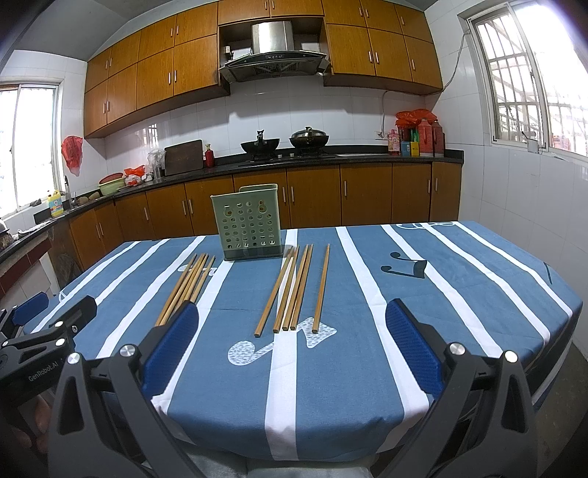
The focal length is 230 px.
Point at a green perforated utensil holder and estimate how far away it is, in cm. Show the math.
Position in the image: (248, 214)
Opposite edges: (217, 225), (279, 219)
Size in pixels = √((279 - 217)² + (225 - 219)²) = 62 px
Physical size ≈ 12.7 cm
Depth = focal length · physical size / size in pixels = 230 · 12.7 / 62 = 47.1 cm
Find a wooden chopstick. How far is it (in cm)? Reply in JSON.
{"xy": [325, 264], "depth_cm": 42.0}
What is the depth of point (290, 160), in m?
1.562
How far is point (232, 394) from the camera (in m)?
0.185
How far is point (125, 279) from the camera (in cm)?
40.4
